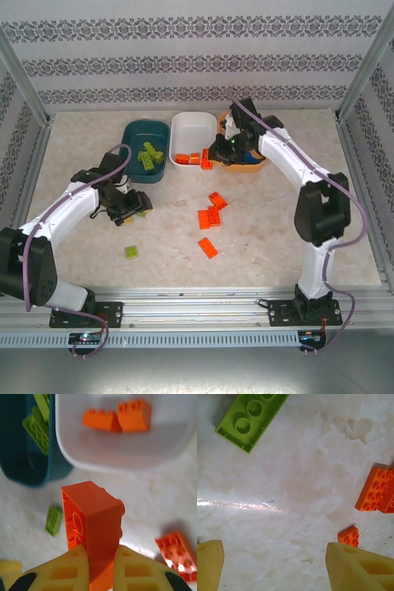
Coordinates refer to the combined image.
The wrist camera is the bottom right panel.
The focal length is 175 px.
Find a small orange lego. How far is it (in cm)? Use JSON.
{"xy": [349, 536], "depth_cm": 26.0}
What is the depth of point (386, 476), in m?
0.233
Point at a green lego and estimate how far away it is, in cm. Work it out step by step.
Position in the image: (254, 412)
Endpoints: (237, 396), (272, 419)
Size in pixels = sqrt((272 - 237)^2 + (419 - 396)^2) = 42 px
True size ≈ 3.1 cm
Depth = focal length * true size / size in pixels = 175 * 3.1 / 42 = 12.9 cm
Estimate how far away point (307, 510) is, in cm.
21.6
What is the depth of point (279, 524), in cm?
20.7
